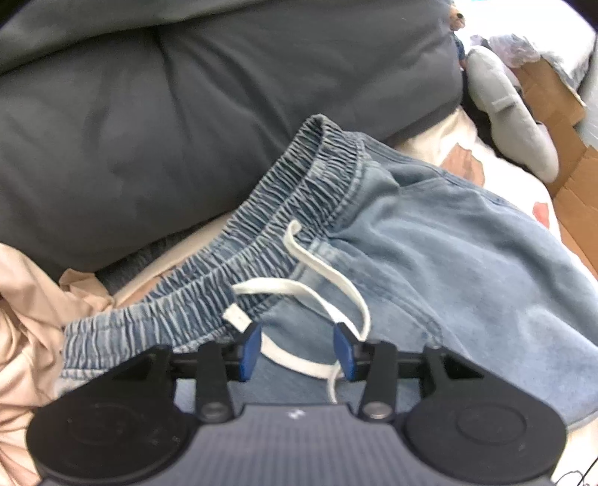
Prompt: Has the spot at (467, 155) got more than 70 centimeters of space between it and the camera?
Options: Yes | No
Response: No

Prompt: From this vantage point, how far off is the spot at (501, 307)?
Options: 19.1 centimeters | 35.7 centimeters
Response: 19.1 centimeters

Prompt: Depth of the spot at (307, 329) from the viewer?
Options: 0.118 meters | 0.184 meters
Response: 0.184 meters

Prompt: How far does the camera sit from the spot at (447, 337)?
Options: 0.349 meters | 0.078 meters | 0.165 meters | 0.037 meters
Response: 0.165 meters

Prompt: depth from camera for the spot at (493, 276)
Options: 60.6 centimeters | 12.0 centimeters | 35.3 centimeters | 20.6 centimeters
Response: 20.6 centimeters

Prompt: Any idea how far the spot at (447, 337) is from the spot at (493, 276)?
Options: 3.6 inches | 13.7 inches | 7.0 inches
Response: 3.6 inches

